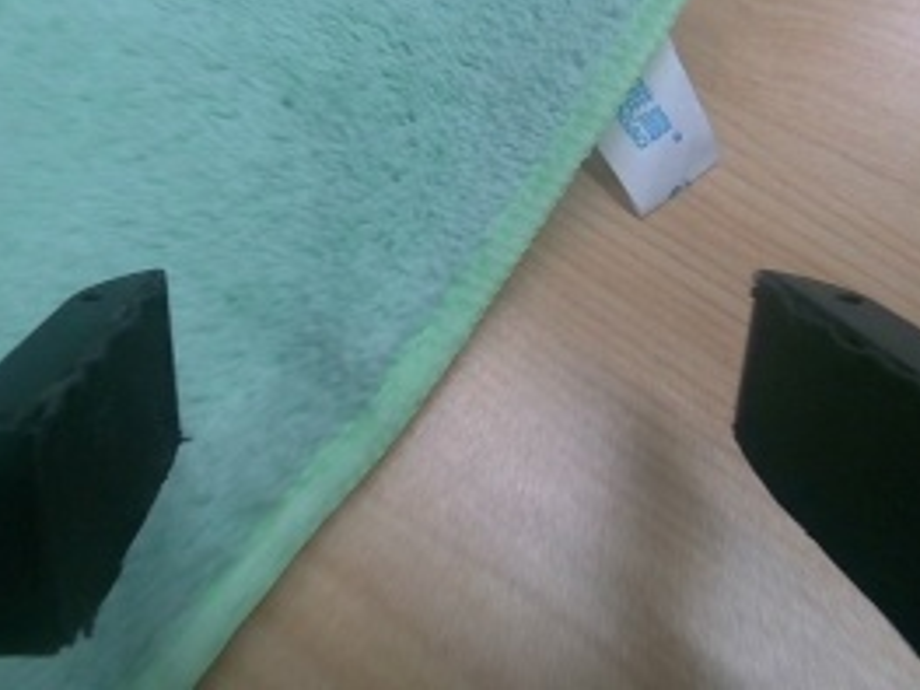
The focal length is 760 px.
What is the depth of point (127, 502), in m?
0.078
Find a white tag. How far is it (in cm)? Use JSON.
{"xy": [655, 145], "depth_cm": 13.8}
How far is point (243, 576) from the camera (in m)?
0.109
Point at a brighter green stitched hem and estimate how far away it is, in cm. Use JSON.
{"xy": [348, 457], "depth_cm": 11.7}
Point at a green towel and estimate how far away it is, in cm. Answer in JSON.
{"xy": [40, 71], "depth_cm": 14.8}
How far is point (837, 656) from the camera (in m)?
0.105
